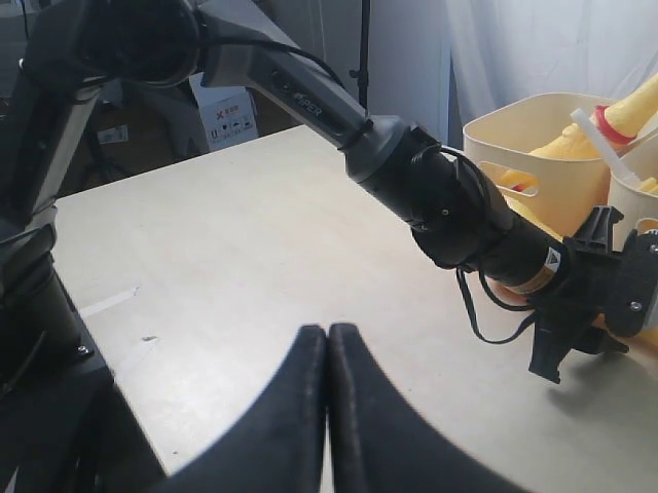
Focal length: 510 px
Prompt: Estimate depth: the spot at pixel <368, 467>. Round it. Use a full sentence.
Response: The spot at pixel <368, 467> appears at a camera distance of 6 centimetres.

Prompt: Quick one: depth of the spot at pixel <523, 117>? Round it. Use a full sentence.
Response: The spot at pixel <523, 117> has a depth from the camera of 73 centimetres.

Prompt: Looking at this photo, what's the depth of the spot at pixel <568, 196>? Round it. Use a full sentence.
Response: The z-distance from the camera to the spot at pixel <568, 196> is 56 centimetres.

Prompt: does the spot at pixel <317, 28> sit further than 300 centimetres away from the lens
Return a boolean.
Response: false

